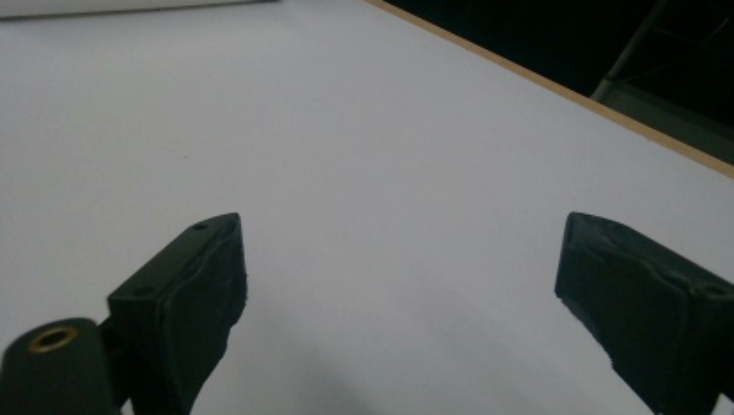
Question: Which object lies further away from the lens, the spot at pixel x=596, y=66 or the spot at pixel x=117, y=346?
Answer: It would be the spot at pixel x=596, y=66.

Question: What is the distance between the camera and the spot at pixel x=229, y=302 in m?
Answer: The depth is 0.085 metres.

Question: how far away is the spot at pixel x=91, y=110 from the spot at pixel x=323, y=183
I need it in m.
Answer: approx 0.137 metres

